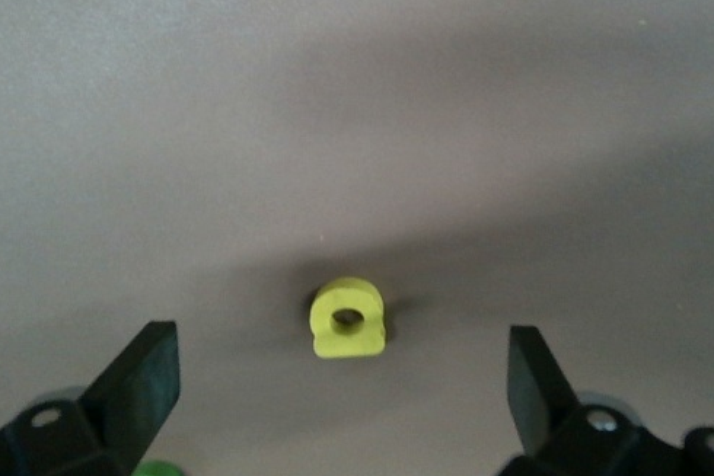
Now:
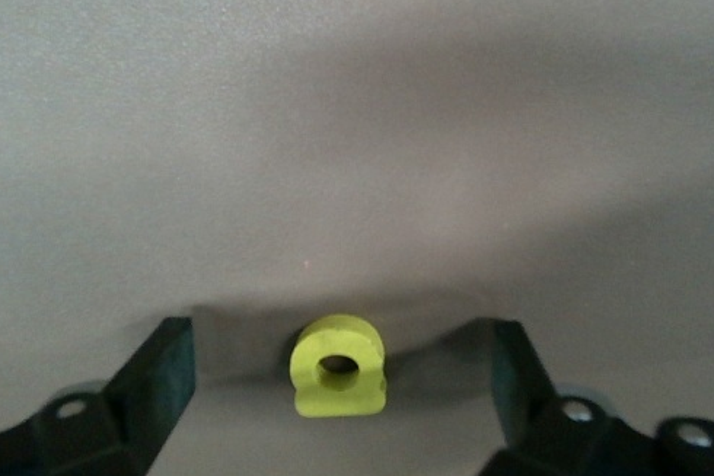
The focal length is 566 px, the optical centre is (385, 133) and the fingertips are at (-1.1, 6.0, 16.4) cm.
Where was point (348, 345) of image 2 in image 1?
[355, 301]
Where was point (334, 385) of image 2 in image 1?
[344, 331]
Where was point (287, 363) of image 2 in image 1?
[307, 315]
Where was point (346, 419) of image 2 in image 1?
[354, 359]
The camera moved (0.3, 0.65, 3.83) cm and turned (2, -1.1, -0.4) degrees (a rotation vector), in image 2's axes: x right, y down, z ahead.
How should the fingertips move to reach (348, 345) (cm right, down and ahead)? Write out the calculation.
Match in image 1: (355, 301)
Lens distortion: small
Without the rotation = (355, 301) rotated by (-2, 1.1, 0.4) degrees = (364, 322)
Disparity in y = 322 − 345 = -23 px
Pixels from centre = 322 − 133 = 189 px
Depth = (focal length × move down − pixels from centre × move ahead) / disparity = (566 × 0.65 − 189 × 3.83) / (-23) = (367.9 − 723.87) / (-23) = -355.97 / (-23) = 15.5 cm
Right of the camera = (x − centre x) × depth / focal length = (348 − 385) × 15.5 / 566 = -1.0 cm
Down from the camera = (y − centre y) × depth / focal length = (345 − 133) × 15.5 / 566 = 5.8 cm
From the fingertips = (right, down, depth) − fingertips = (-1.0, 5.8, 15.5) − (-1.1, 6.0, 16.4) = (0.1, -0.2, -0.9) cm
Would closing now pinch that exact spot? yes
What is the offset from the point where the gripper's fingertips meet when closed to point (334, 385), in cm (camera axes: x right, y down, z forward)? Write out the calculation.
Match in image 1: (344, 331)
Lens distortion: small
Without the rotation = (344, 331) rotated by (-2, 1.1, 0.4) degrees = (353, 353)
Disparity in y = 353 − 385 = -32 px
Pixels from centre = 353 − 133 = 220 px
Depth = (focal length × move down − pixels from centre × move ahead) / disparity = (566 × 0.65 − 220 × 3.83) / (-32) = (367.9 − 842.6) / (-32) = -474.7 / (-32) = 14.8 cm
Right of the camera = (x − centre x) × depth / focal length = (334 − 385) × 14.8 / 566 = -1.3 cm
Down from the camera = (y − centre y) × depth / focal length = (385 − 133) × 14.8 / 566 = 6.6 cm
From the fingertips = (right, down, depth) − fingertips = (-1.3, 6.6, 14.8) − (-1.1, 6.0, 16.4) = (-0.2, 0.6, -1.6) cm
Would closing now pinch that exact spot? yes
